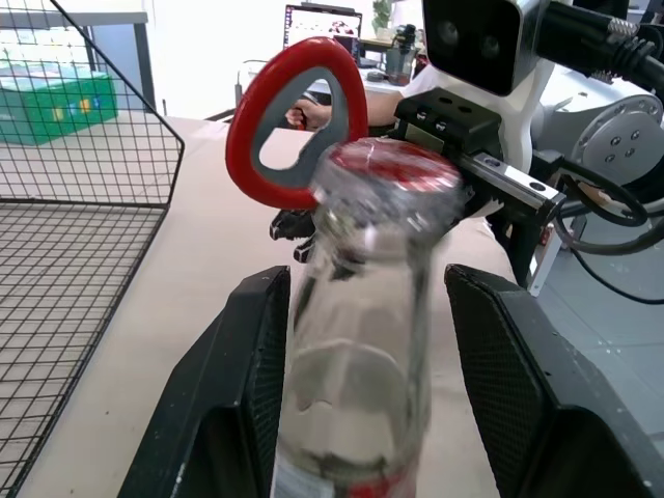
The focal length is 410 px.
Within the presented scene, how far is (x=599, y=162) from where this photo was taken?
234 mm

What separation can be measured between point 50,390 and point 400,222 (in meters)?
0.23

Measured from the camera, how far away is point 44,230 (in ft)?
1.20

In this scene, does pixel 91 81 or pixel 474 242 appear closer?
pixel 474 242

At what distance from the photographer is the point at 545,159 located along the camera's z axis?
19.4 cm

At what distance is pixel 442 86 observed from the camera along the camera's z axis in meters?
0.18

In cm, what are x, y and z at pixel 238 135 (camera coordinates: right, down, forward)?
(-2.2, -2.6, 9.5)

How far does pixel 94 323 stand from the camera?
0.27 m

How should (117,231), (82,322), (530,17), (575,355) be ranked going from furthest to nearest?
(117,231), (82,322), (530,17), (575,355)

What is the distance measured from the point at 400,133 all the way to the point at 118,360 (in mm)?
209

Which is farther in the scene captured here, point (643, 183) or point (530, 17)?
point (643, 183)

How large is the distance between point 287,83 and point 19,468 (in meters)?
0.21

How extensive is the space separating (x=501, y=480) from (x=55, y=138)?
667mm

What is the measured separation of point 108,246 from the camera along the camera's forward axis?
0.35 meters

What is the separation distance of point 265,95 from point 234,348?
57mm

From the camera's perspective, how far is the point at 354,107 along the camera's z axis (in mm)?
114

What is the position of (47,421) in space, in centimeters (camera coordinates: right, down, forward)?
(-14.6, 8.9, 20.9)

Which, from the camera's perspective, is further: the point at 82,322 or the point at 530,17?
the point at 82,322

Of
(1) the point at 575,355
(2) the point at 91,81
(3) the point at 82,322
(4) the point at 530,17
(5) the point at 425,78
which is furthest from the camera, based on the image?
(2) the point at 91,81

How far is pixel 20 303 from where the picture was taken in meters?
0.28

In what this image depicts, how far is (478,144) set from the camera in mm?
163

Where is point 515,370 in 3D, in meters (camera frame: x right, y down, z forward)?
(0.029, 0.019, 0.065)

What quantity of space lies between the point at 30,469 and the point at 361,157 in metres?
0.21
